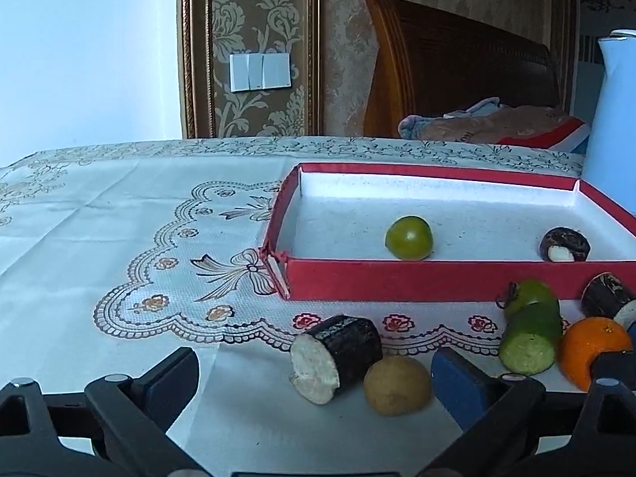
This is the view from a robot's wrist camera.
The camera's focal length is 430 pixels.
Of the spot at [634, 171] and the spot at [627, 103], the spot at [634, 171] is lower.
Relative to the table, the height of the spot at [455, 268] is 2.9 cm.
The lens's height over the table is 14.9 cm.
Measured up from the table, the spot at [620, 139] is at 8.6 cm.
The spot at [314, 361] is 2.0 cm above the table.
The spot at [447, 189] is 1.6 cm above the table.
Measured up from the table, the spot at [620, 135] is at 9.0 cm.
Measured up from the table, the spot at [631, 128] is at 10.3 cm.
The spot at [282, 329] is 0.0 cm above the table.
